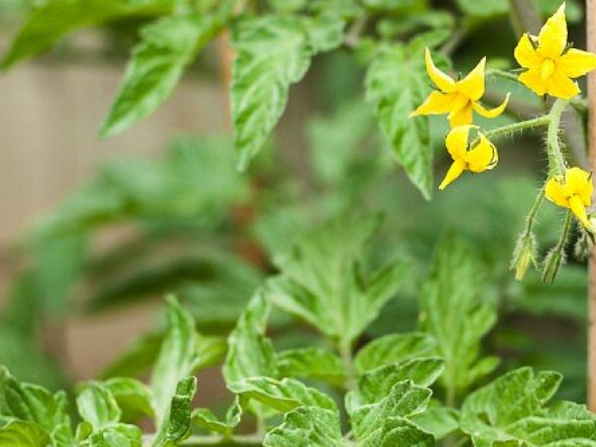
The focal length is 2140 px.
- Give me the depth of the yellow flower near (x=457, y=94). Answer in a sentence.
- The yellow flower near (x=457, y=94) has a depth from the camera of 22.5 inches.
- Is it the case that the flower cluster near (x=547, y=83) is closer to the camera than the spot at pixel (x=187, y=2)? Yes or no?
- yes
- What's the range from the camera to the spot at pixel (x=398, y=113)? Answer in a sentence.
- The depth at the spot at pixel (x=398, y=113) is 24.5 inches.
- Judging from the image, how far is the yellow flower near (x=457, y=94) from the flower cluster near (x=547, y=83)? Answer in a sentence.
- Measured in 3D, the distance from the yellow flower near (x=457, y=94) to the flower cluster near (x=547, y=83) is 1.0 inches.
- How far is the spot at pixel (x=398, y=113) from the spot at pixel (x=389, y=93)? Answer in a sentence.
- The vector from the spot at pixel (x=398, y=113) to the spot at pixel (x=389, y=93) has a length of 0.3 inches.
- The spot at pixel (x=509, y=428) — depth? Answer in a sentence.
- The spot at pixel (x=509, y=428) appears at a camera distance of 23.0 inches.
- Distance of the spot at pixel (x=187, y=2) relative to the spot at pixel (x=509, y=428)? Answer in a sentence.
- The real-world distance between the spot at pixel (x=509, y=428) and the spot at pixel (x=187, y=2) is approximately 7.7 inches.
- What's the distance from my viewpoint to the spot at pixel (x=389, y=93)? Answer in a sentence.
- The distance between the camera and the spot at pixel (x=389, y=93) comes out to 24.7 inches.
